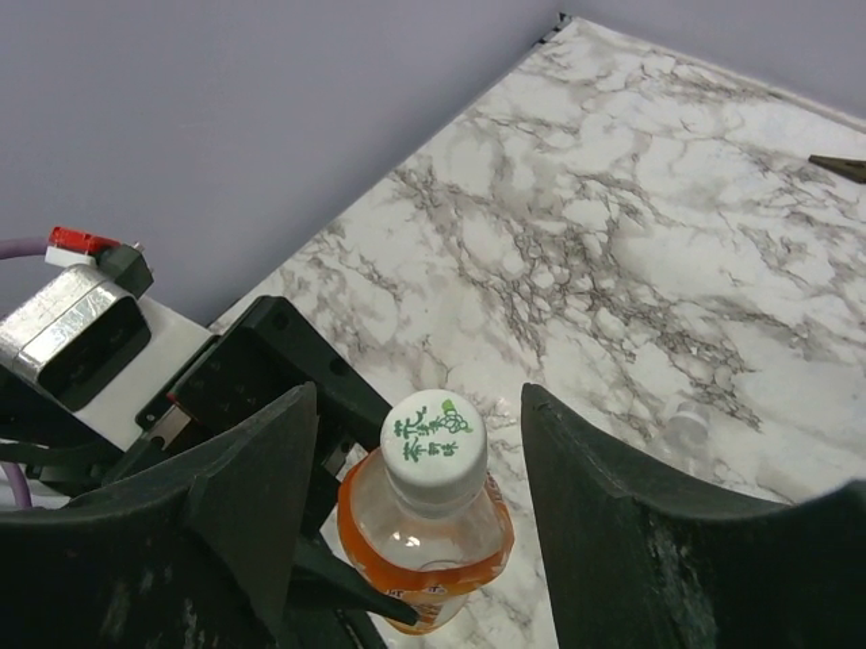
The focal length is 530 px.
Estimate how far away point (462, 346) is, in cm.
59.3
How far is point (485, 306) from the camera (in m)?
0.606
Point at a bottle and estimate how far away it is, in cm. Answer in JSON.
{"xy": [425, 527], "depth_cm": 16.6}
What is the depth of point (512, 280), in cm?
61.1
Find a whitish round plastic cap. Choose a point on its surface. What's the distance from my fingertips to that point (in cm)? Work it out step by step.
Where the fingertips would meet: pixel (416, 398), depth ≈ 14.9 cm
Whitish round plastic cap: pixel (435, 433), depth ≈ 14.3 cm
Ahead = object depth − fingertip depth = 14.3 − 14.9 = -0.6 cm
Right of the fingertips ≈ 0.5 cm
Down from the fingertips ≈ 0.9 cm
Total distance = √(ahead² + right² + down²) = √((-0.6)² + 0.5² + 0.9²) = 1.2 cm
